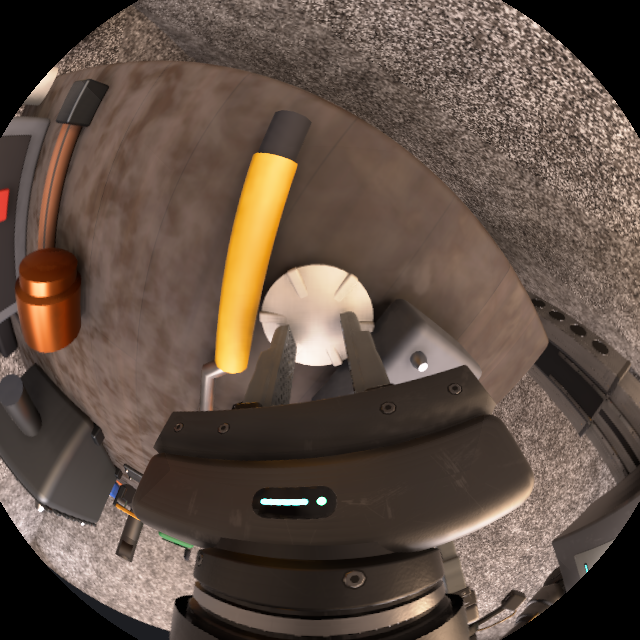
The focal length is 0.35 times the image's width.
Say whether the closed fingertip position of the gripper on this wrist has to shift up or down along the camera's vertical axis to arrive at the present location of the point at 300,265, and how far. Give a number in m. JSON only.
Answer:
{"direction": "up", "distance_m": 0.046}

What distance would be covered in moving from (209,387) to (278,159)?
0.591ft

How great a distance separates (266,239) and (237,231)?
18 millimetres

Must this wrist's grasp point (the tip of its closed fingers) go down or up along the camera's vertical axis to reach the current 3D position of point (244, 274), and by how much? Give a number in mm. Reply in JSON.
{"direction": "up", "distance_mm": 35}

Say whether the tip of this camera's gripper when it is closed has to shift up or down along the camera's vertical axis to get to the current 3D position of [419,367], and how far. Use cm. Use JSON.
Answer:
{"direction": "down", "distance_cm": 2.0}

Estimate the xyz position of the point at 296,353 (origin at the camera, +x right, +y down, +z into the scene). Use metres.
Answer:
(-0.016, 0.023, 0.149)

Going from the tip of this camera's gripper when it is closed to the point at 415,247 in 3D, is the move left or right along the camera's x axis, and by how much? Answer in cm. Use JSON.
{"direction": "right", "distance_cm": 7.1}

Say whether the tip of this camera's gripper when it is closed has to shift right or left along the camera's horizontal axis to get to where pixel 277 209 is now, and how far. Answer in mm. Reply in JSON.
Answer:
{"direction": "left", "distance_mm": 23}

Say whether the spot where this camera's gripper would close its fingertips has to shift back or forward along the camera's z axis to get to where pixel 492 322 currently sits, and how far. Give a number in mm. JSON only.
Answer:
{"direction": "forward", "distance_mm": 21}

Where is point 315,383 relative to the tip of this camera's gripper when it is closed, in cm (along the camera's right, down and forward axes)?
(-0.2, 5.1, 4.6)

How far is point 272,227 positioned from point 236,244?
0.023 metres

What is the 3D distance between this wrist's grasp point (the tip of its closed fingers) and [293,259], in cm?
5.2

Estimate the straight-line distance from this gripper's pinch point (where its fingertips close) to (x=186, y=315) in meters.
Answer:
0.114

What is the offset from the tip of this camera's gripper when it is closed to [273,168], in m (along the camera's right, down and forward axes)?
(-0.023, -0.089, -0.054)

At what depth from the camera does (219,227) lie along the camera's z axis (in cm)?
13.6

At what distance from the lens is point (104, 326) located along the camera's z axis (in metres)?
0.169

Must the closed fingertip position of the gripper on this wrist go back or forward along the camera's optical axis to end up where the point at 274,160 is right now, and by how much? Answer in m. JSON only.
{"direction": "back", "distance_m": 0.056}

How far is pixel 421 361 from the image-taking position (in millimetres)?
117

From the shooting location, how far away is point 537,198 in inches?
13.20

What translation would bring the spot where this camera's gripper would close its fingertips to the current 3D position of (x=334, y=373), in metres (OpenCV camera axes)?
(0.014, 0.038, 0.032)
